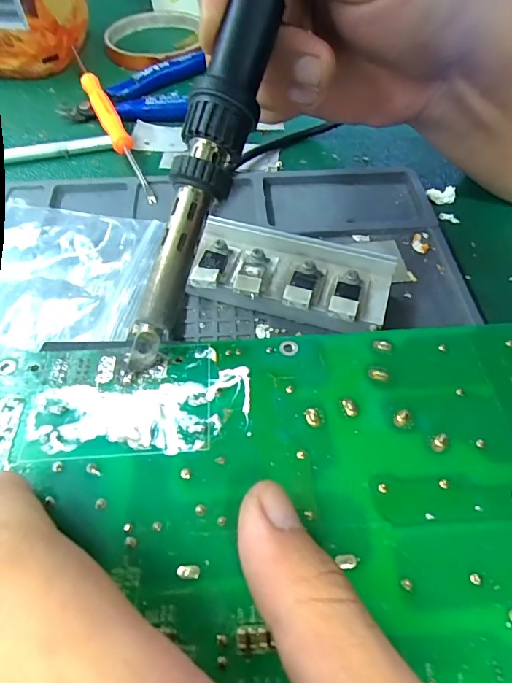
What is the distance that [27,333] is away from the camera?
18.3cm

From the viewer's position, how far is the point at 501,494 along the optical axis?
0.112 metres

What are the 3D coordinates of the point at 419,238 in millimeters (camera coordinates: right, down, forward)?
(81, -51, 214)

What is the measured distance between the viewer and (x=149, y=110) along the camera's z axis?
0.275 m

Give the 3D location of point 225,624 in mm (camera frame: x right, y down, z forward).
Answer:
(-7, 63, 96)

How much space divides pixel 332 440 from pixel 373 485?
1.6 cm

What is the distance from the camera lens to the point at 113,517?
111 millimetres

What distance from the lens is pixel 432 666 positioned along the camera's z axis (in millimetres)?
91

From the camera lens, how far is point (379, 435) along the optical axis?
123mm

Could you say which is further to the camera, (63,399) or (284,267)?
(284,267)

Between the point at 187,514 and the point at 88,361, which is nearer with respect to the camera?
the point at 187,514

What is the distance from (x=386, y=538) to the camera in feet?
0.349

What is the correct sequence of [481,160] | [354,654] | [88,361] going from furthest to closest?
[481,160]
[88,361]
[354,654]

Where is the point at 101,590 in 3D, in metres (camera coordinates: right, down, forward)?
(-0.025, 0.040, 0.069)

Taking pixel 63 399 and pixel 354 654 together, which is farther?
pixel 63 399

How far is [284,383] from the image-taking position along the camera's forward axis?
13.4 centimetres

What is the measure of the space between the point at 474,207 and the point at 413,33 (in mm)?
118

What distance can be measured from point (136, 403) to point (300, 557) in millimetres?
67

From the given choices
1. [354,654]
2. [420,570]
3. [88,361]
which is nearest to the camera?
[354,654]

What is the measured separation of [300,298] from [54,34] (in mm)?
281

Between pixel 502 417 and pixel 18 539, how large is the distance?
12.5 centimetres

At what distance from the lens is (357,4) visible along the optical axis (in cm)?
13.7

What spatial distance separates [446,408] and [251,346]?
0.063m
